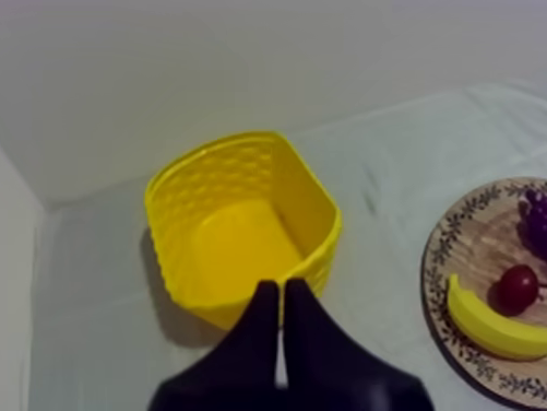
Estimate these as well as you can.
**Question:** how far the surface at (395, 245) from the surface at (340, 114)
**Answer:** around 27.0 centimeters

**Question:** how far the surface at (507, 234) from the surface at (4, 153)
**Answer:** around 76.3 centimeters

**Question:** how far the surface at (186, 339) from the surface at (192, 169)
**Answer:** around 21.6 centimeters

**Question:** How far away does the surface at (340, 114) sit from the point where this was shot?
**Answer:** around 69.0 centimeters

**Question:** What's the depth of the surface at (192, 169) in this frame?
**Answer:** around 54.6 centimeters

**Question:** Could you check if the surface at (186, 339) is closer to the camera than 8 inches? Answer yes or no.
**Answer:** no

